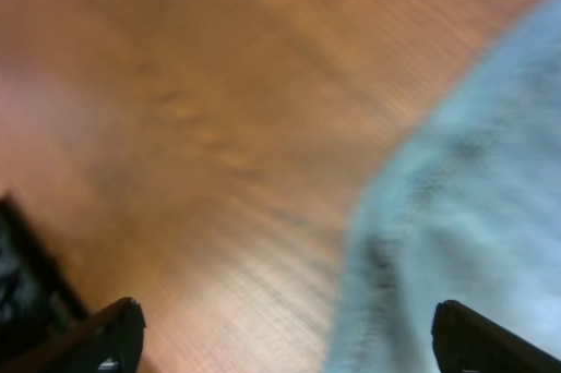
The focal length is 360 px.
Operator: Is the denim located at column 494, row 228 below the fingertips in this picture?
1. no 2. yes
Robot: 1.
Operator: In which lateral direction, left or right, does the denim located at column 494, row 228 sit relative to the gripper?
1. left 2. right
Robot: 2.
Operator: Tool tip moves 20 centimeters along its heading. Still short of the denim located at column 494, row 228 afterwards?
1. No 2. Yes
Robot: 1.
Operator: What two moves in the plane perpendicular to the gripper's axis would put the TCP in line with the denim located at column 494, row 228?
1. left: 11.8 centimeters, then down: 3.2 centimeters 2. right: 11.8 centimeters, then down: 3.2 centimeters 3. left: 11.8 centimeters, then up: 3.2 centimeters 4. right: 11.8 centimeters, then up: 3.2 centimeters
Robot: 2.
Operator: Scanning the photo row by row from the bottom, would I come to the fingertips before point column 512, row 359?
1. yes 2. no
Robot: 2.
